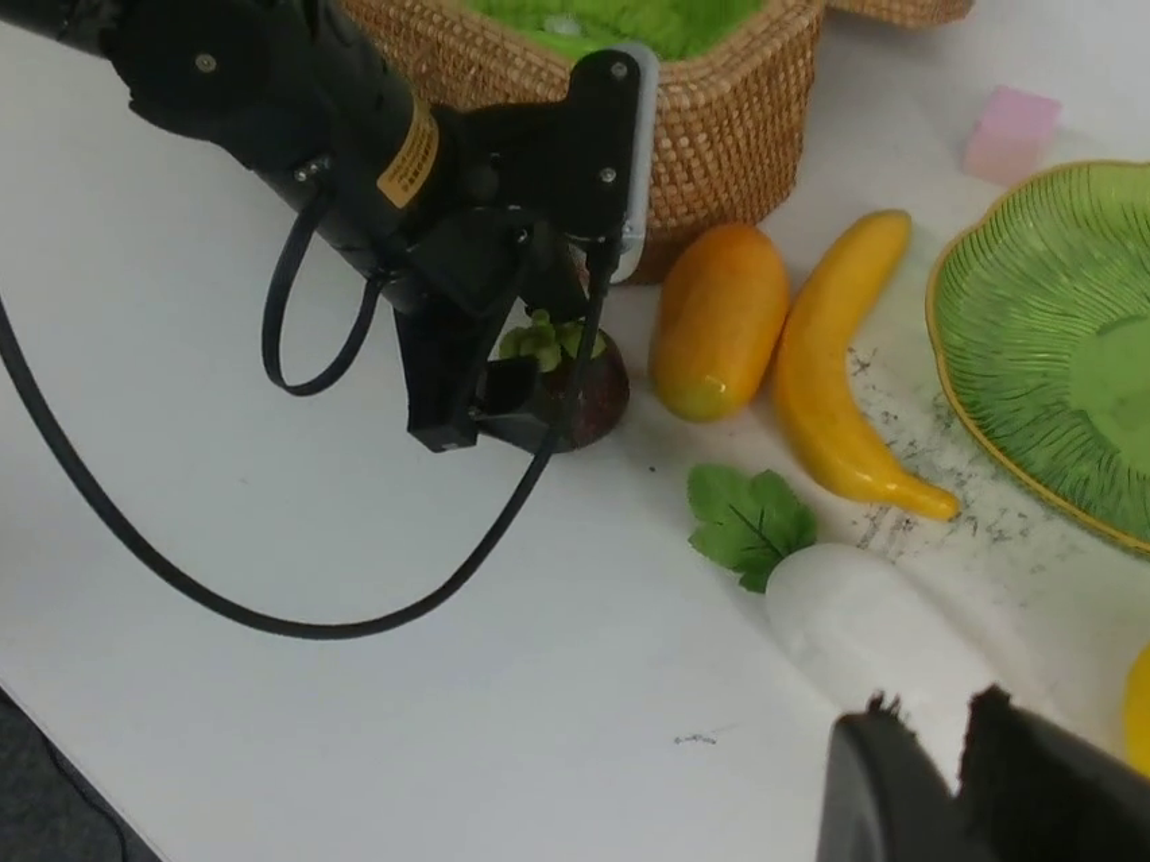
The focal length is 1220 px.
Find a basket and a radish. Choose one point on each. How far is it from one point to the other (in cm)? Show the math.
Basket: at (734, 92), depth ≈ 55.7 cm
Radish: at (866, 636), depth ≈ 47.4 cm
Offset in the image plane ≈ 24.0 cm
Depth offset = 55.7 - 47.4 = 8.3 cm
Straight-line distance = sqrt(offset in the image plane^2 + depth offset^2) = sqrt(24.0^2 + 8.3^2) = 25.4 cm
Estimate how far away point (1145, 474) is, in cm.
55.4
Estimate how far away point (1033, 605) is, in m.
0.523
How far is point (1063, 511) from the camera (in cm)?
54.1
